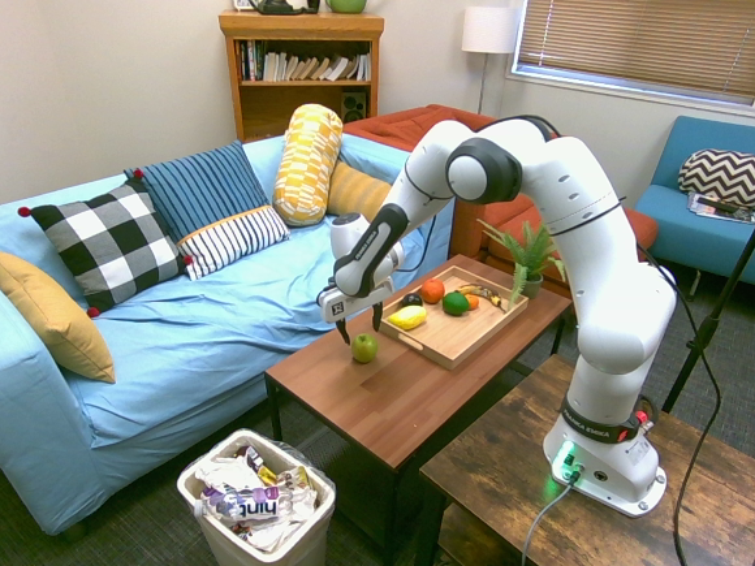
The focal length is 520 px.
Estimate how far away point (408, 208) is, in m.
0.969
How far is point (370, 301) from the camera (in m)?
1.311
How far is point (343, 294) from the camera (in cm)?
125.7
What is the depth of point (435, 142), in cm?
88.9
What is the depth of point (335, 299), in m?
1.252
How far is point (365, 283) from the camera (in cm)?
107.9
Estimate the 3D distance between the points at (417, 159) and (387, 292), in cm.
45.7
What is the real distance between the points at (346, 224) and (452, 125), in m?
0.348
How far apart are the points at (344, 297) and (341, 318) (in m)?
0.058
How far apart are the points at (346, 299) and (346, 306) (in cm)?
1.7
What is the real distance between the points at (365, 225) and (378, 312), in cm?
27.5
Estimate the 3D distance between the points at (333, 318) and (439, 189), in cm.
46.8
